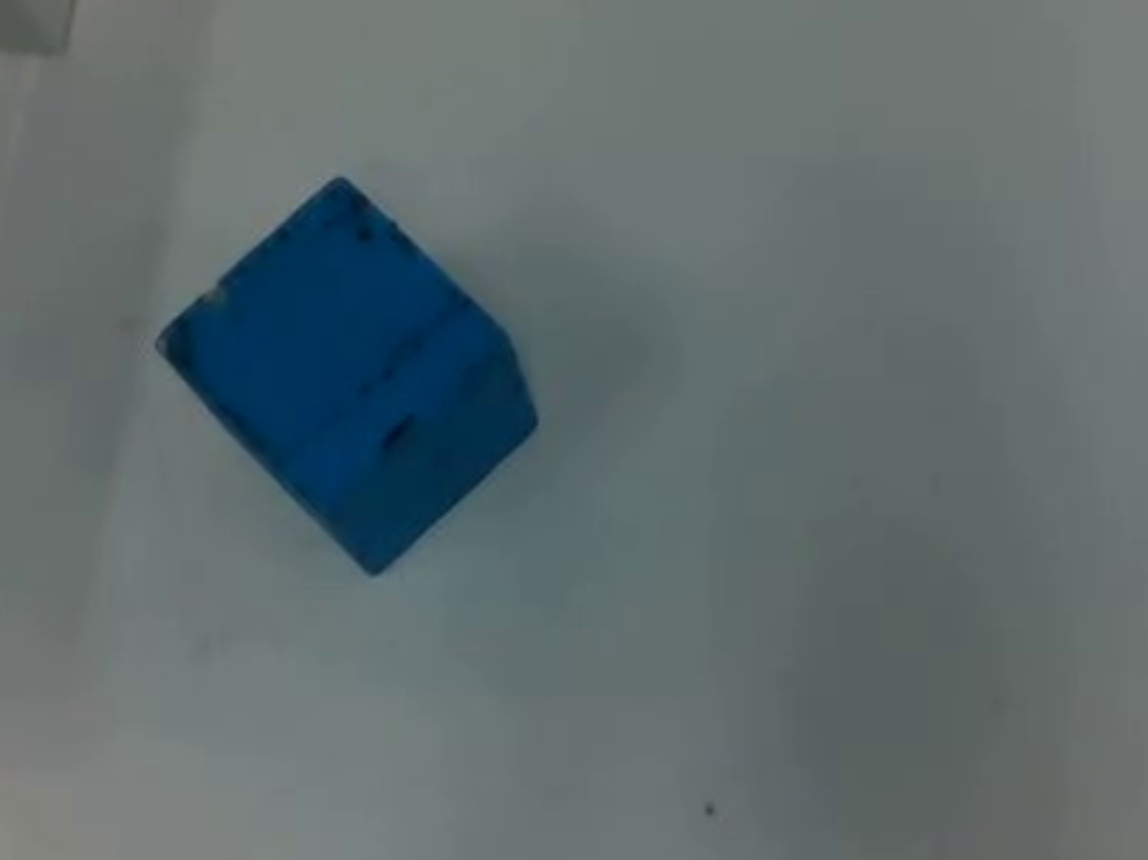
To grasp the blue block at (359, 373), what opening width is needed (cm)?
It measures about 6.4cm.
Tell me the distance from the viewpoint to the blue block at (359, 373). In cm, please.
The blue block at (359, 373) sits about 32.3cm away.
